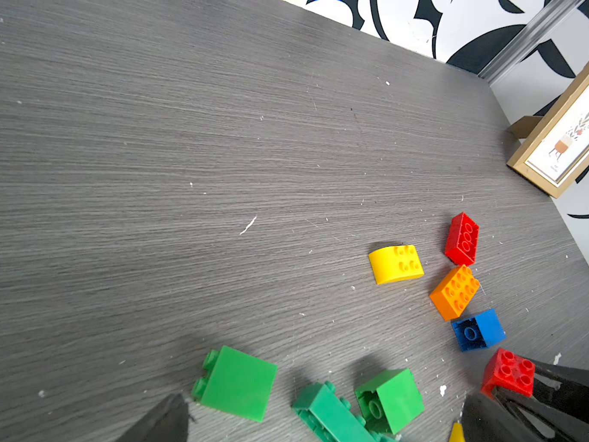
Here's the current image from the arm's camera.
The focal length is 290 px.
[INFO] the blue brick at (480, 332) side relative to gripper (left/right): right
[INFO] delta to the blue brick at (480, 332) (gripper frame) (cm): right by 17.1 / down by 12.5 / forward by 17.4
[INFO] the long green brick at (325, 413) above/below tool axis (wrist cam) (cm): down by 9.1
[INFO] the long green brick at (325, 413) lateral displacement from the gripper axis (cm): right by 0.4
